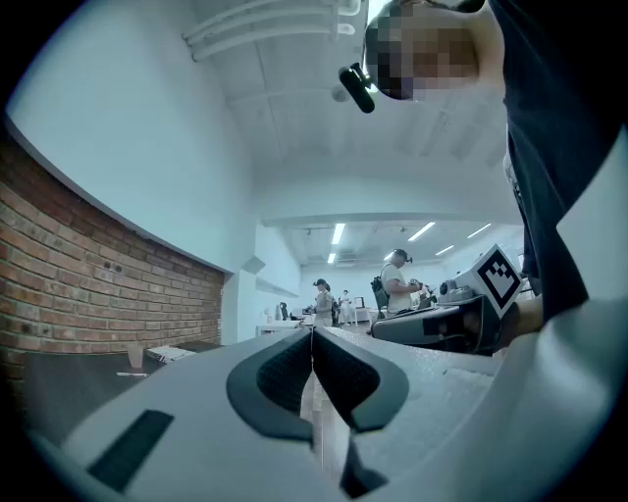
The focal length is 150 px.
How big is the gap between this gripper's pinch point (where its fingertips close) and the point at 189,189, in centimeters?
129.6

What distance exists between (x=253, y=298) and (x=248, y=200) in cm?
132.3

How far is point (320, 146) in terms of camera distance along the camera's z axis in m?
2.00

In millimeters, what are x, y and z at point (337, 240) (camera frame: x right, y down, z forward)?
(676, -307, 4173)

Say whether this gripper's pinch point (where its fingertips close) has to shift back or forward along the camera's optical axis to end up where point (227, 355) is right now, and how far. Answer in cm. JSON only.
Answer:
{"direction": "back", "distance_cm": 5.1}

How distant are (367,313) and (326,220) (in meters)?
4.29

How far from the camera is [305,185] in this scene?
191.6cm

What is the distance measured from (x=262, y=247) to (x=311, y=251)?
10.372 feet

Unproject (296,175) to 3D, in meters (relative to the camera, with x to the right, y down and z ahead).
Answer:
(-0.239, -1.111, 2.001)

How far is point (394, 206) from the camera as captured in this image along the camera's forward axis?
1.75 m

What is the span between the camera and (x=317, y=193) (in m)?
1.86

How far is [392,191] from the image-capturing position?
183.5 centimetres

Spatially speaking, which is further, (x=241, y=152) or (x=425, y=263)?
(x=425, y=263)

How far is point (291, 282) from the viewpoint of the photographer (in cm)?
414.5

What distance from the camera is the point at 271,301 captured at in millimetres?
2938

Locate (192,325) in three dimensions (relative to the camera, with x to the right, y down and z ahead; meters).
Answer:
(-0.979, 0.600, 0.935)

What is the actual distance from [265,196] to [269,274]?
4.263 ft

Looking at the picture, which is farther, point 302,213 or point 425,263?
point 425,263

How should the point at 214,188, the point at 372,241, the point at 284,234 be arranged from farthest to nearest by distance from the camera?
the point at 372,241, the point at 284,234, the point at 214,188

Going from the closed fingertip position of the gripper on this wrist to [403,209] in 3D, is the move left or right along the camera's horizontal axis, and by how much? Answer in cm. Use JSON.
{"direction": "right", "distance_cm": 117.9}

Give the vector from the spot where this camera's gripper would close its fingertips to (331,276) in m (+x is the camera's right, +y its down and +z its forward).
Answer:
(0.620, 0.814, 5.032)

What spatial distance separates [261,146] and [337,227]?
2.35 meters

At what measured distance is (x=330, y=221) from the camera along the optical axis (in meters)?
1.88

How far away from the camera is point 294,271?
15.234 ft

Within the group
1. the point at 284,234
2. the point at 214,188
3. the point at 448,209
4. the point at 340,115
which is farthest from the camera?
the point at 284,234

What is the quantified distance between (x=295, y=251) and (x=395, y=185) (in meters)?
3.45

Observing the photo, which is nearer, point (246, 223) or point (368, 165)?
point (246, 223)
